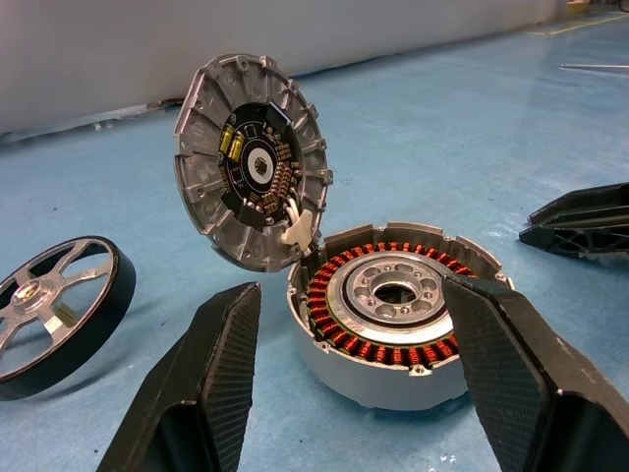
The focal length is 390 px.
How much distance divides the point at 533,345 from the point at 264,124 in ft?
0.434

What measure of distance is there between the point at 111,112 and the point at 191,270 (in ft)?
1.185

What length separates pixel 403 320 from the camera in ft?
0.481

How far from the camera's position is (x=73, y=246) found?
0.202 metres

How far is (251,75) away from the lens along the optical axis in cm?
15.3

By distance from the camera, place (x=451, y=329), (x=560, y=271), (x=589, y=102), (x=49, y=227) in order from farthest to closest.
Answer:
(x=589, y=102) > (x=49, y=227) > (x=560, y=271) > (x=451, y=329)

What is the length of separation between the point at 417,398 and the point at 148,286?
6.14 inches

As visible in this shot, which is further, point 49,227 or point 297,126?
point 49,227

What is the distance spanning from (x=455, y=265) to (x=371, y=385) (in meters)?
0.072

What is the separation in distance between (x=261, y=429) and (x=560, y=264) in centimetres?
17.5

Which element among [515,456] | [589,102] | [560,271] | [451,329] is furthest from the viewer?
[589,102]

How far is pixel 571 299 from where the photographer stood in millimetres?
187

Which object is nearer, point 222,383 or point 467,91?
point 222,383

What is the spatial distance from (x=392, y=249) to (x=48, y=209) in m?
0.272

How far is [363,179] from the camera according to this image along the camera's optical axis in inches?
11.95

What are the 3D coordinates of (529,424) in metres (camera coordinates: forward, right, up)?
(0.065, 0.036, -0.031)

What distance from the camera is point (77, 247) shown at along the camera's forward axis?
0.195m

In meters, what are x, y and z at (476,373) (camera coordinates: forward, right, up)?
(0.087, 0.036, -0.030)

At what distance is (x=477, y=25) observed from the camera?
784 millimetres

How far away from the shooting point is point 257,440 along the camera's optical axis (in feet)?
0.458

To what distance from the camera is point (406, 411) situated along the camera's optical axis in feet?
0.475

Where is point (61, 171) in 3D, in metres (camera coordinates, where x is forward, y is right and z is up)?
(0.360, -0.238, 0.065)

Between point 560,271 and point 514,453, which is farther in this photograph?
point 560,271
